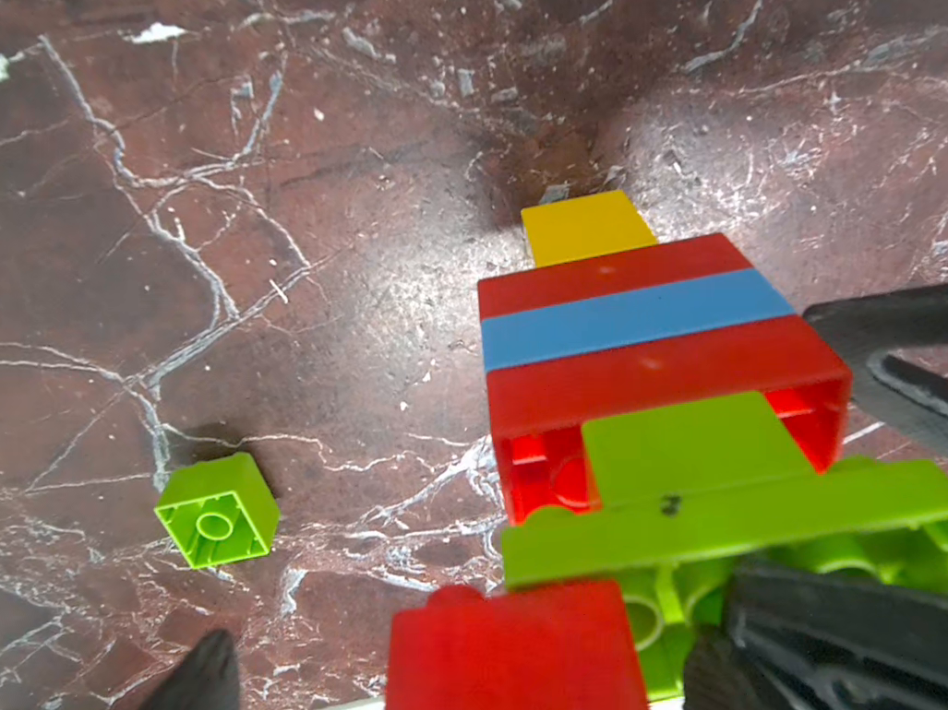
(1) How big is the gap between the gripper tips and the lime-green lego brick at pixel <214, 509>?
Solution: Straight-line range from the fingertips to the lime-green lego brick at pixel <214, 509>: 6.4 inches.
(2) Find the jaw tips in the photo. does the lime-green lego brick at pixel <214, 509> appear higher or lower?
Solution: The lime-green lego brick at pixel <214, 509> is higher in the photo.
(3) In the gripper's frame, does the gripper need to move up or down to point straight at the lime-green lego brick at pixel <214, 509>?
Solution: In gripper coordinates, the vertical direction toward the lime-green lego brick at pixel <214, 509> is down.
